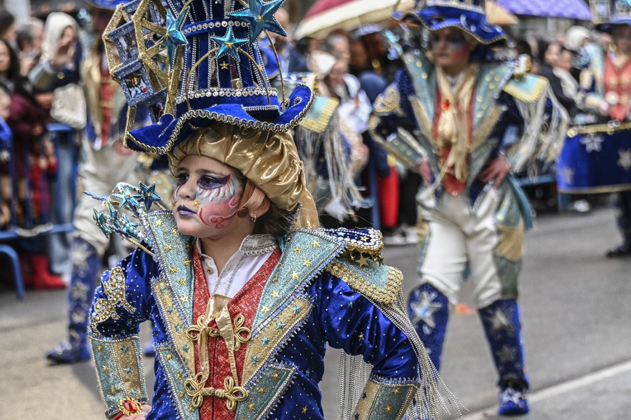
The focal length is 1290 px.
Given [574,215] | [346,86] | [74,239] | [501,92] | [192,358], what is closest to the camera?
[192,358]

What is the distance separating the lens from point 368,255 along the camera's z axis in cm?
313

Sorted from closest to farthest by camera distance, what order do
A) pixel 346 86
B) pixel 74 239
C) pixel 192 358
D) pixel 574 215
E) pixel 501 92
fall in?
pixel 192 358 → pixel 501 92 → pixel 74 239 → pixel 346 86 → pixel 574 215

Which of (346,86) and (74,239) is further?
(346,86)

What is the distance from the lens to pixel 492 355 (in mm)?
6383

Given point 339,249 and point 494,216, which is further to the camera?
point 494,216

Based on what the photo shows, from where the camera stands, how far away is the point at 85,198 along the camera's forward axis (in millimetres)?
7536

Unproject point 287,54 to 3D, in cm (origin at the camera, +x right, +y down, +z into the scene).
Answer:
(-21, -117, 974)

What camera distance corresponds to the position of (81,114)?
9126mm

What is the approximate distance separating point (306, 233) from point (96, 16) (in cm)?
449

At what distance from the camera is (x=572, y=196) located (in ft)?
48.4

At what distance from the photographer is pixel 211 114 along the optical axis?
2.94 metres

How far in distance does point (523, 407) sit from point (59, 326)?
3553 millimetres

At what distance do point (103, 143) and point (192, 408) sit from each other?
476cm

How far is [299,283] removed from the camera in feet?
10.1

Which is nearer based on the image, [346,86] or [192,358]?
[192,358]

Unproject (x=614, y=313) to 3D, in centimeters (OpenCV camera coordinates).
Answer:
(206, 71, 887)

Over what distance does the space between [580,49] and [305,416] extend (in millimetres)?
13492

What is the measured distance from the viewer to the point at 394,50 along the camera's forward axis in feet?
21.6

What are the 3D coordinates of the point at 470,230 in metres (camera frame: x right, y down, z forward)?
(0.75, 0.10, 6.26)

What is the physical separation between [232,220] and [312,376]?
435 mm

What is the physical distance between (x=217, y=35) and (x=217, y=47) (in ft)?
0.10

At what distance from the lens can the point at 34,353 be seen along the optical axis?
7.80 metres
